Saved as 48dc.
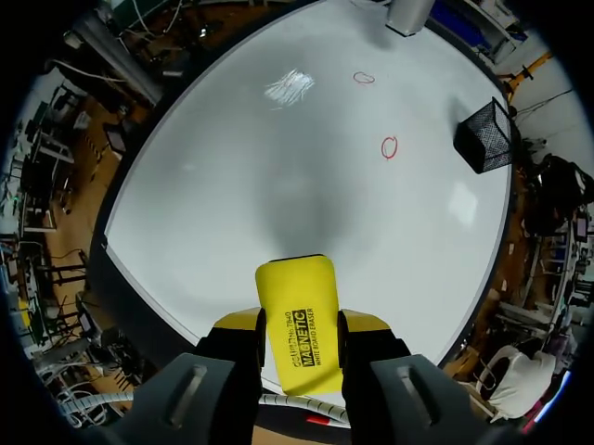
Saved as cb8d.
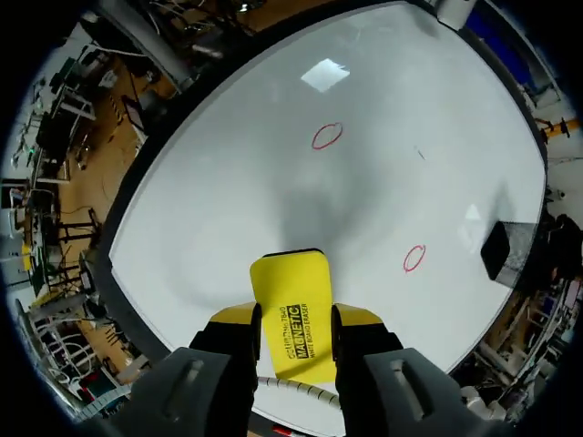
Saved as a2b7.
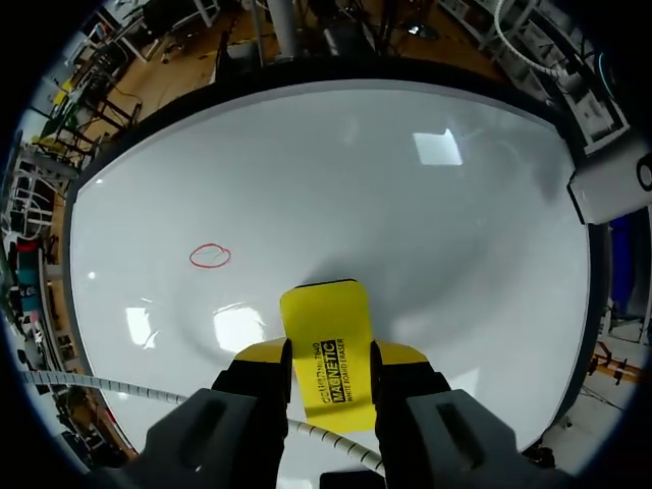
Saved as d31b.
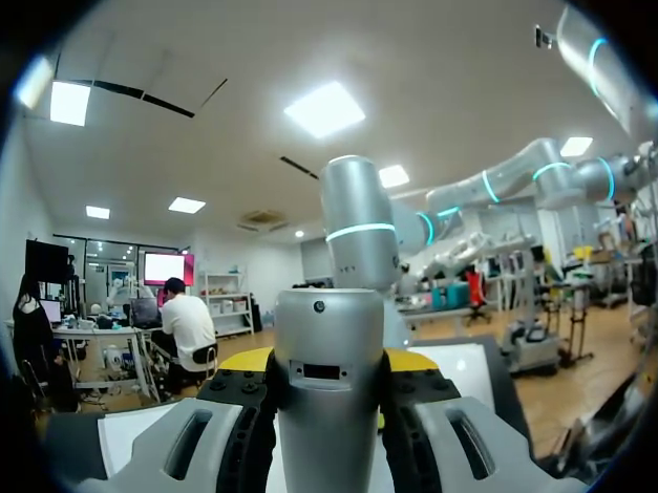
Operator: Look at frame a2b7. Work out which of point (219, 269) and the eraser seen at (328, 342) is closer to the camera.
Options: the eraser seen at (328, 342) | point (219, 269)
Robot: the eraser seen at (328, 342)
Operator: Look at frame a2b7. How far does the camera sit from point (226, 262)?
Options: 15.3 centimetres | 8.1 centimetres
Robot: 15.3 centimetres
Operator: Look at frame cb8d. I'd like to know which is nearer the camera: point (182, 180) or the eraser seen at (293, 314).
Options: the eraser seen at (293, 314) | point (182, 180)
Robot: the eraser seen at (293, 314)
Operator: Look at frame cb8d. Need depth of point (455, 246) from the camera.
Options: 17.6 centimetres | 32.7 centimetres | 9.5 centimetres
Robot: 17.6 centimetres
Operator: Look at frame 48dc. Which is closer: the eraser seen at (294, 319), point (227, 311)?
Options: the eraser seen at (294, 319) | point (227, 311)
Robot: the eraser seen at (294, 319)
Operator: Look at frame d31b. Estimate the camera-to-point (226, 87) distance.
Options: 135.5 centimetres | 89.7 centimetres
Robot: 135.5 centimetres
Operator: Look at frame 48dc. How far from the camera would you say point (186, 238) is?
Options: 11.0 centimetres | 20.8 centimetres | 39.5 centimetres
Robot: 20.8 centimetres
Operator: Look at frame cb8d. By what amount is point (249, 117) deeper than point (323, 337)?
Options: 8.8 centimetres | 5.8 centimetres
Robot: 8.8 centimetres
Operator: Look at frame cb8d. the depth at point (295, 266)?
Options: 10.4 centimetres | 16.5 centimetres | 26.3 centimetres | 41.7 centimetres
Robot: 10.4 centimetres
